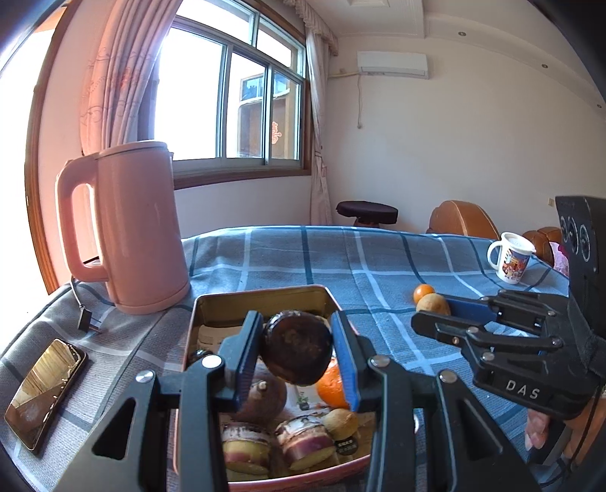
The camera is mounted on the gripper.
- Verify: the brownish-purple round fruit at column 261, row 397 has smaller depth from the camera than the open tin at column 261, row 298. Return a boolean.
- True
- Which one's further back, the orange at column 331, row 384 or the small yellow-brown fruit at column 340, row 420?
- The orange.
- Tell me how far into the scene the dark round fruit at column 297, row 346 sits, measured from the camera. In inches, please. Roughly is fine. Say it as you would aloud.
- Four inches.
